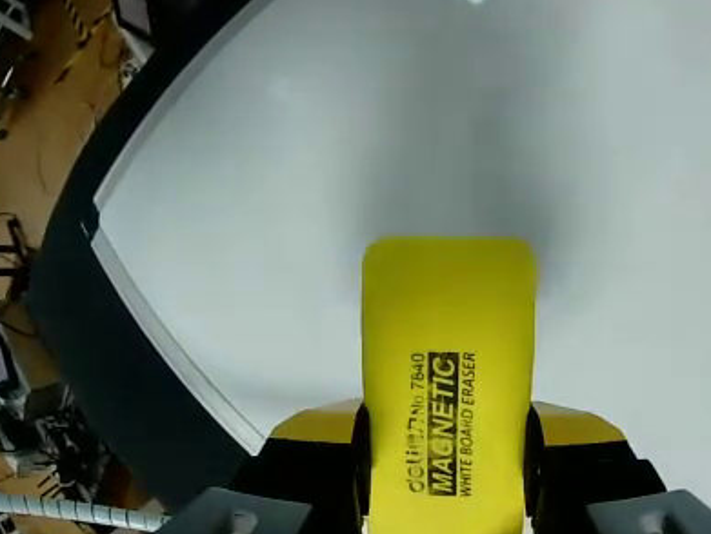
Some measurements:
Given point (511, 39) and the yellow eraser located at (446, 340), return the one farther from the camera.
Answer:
point (511, 39)
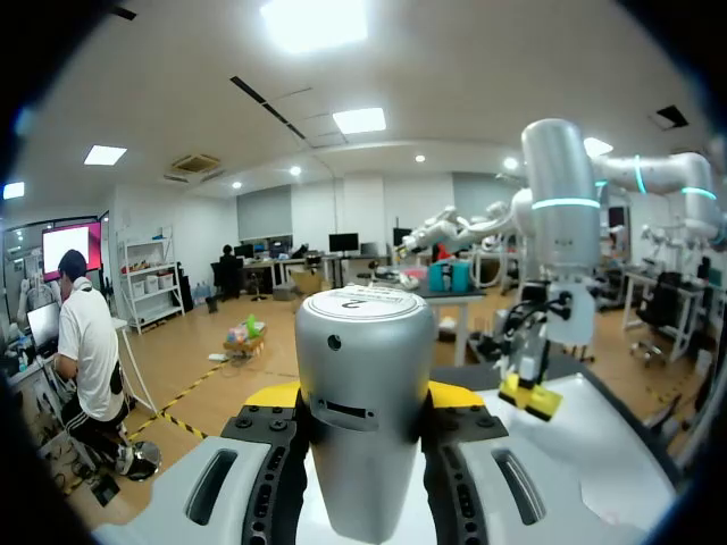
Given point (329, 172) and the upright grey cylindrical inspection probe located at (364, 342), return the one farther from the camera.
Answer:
point (329, 172)
